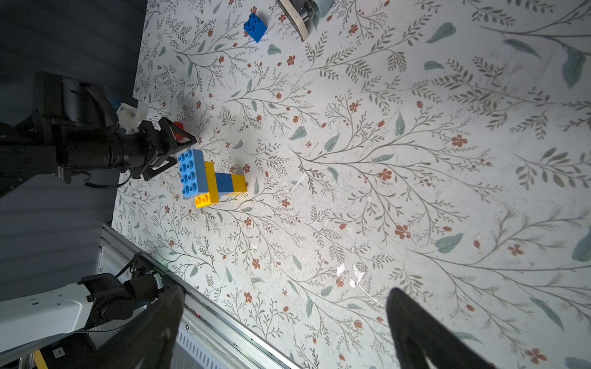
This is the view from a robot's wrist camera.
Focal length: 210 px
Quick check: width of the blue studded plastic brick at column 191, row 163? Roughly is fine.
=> approximately 37 millimeters
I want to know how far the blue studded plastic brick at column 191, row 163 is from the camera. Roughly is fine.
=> approximately 306 millimeters
